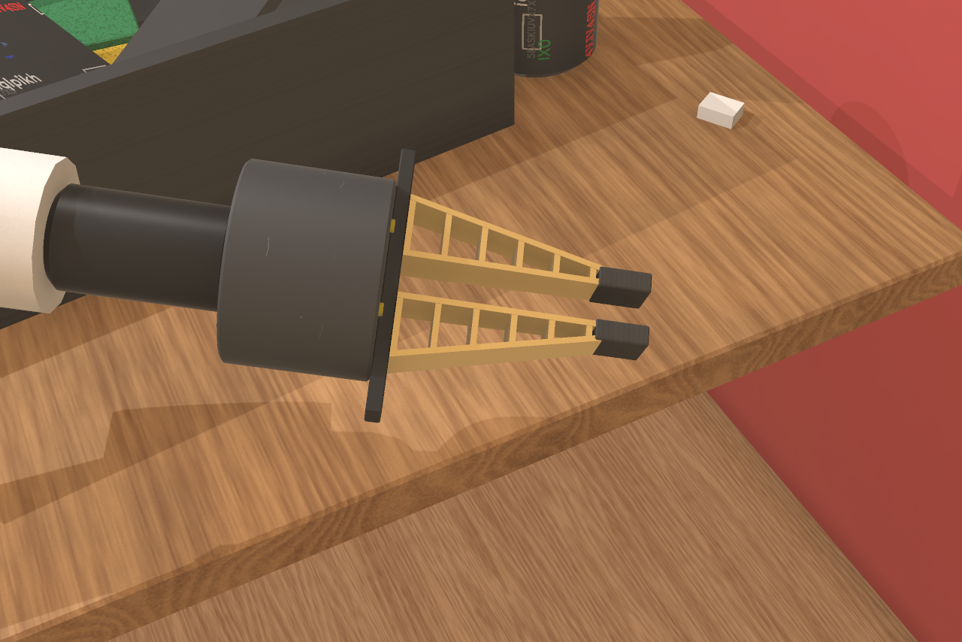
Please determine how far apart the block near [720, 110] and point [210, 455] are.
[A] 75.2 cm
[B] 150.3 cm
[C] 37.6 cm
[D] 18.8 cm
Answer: C
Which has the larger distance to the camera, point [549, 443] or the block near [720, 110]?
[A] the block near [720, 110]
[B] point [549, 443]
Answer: A
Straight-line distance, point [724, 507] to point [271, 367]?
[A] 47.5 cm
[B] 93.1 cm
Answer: B
